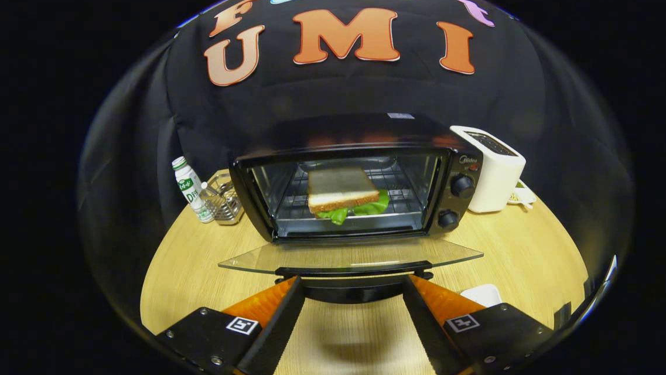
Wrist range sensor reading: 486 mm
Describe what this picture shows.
A robot gripper faces an open black toaster oven with a sandwich inside, on a wooden table with a white appliance and a bottle nearby.
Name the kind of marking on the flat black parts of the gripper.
Black-and-white square tags
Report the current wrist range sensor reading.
The wrist range sensor reads 486 mm.
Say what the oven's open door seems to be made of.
It seems to be mostly clear glass.
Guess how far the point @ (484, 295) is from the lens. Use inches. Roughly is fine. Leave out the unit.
6
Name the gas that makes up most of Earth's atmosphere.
Nitrogen
